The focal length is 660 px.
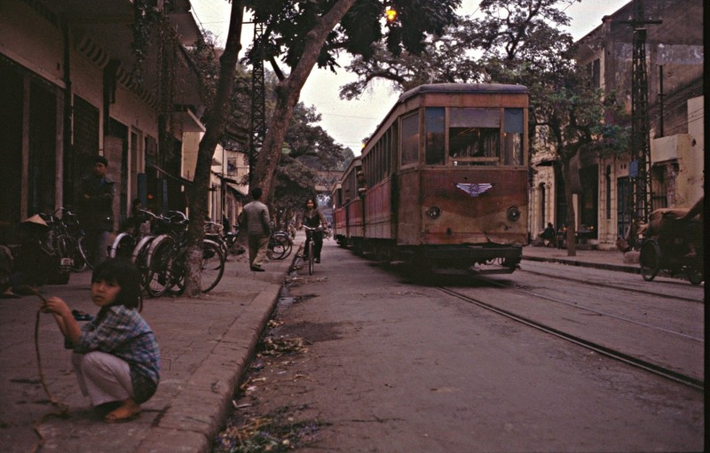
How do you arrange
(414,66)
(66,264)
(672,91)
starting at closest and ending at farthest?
(66,264) < (672,91) < (414,66)

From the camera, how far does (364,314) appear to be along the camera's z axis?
308 inches

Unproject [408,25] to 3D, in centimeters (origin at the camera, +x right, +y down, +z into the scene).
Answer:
(132, -496, 1630)

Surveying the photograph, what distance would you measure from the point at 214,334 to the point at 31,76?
7344 millimetres

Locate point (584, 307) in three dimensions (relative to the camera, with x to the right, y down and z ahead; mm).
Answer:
(2839, 999, 8195)

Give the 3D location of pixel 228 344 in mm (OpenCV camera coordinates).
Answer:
(-1005, 938, 5262)

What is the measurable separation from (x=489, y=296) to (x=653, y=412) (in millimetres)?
5920

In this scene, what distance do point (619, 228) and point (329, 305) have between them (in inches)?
983

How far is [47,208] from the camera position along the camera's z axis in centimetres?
1177

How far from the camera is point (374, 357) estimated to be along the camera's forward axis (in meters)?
5.25

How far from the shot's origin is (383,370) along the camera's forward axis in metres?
4.77

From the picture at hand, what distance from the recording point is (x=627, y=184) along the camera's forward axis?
1158 inches

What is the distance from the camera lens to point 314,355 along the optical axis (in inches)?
219

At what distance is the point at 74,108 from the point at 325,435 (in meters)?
11.4

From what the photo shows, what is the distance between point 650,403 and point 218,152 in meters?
39.3

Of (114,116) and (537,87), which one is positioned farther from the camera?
(537,87)

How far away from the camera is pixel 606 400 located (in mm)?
3846

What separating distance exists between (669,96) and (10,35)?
21870 millimetres

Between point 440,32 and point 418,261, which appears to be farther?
point 440,32

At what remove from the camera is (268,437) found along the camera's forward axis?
11.2 ft

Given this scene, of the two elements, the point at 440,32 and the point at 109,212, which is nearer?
the point at 109,212

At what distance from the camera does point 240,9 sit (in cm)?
899

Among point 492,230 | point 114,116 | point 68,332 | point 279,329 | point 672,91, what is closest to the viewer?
point 68,332
